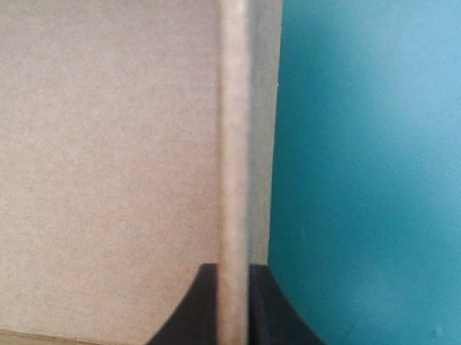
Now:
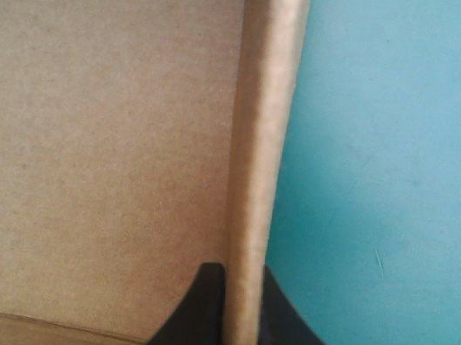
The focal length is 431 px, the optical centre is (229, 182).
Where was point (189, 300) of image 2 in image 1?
on the gripper
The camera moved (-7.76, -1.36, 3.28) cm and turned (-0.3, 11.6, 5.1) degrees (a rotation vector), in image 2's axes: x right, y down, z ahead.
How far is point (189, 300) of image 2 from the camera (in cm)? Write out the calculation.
Same point in image 1: it moves with the camera, so can't triangulate
Depth ≈ 9.6 cm
